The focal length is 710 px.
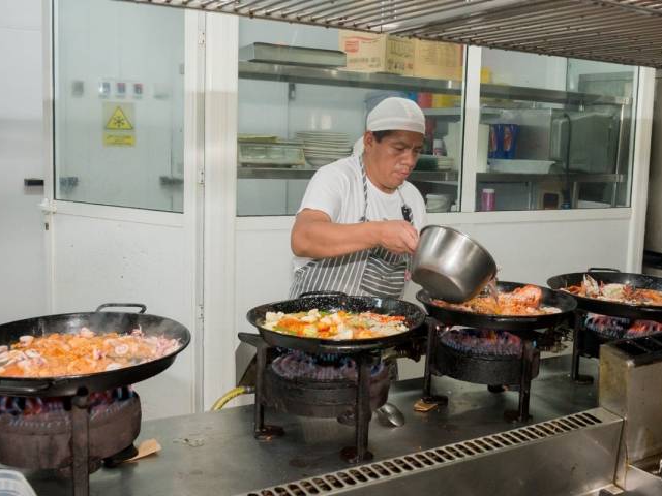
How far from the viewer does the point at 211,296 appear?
3.17m

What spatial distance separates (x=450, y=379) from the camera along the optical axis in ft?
6.98

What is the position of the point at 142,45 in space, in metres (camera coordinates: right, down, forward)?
(-0.90, -0.96, 3.41)

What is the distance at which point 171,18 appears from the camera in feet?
10.6

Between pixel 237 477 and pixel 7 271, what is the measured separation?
344cm

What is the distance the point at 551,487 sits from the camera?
1.68 meters

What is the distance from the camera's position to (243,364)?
2.19 metres

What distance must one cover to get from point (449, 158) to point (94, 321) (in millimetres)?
2546

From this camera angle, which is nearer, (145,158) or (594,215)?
(145,158)

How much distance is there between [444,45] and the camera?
3779 millimetres

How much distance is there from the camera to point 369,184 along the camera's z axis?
2.52 meters

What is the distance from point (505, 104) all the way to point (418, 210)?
5.59ft

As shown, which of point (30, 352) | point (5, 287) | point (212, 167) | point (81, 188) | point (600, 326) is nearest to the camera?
point (30, 352)

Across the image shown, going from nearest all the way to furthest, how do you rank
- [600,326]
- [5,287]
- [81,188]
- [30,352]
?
[30,352], [600,326], [81,188], [5,287]

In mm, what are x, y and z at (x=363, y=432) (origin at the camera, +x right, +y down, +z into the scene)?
(72, 406, 1565)

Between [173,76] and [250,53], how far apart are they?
38 cm

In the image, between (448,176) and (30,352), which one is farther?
(448,176)

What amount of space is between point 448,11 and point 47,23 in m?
2.92

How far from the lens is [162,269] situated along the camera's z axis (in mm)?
3303

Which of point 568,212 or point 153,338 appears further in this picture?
point 568,212

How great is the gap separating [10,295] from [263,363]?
10.9 feet

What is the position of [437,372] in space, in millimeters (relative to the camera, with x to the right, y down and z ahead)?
(288, 339, 1931)

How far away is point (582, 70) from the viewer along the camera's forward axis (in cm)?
437
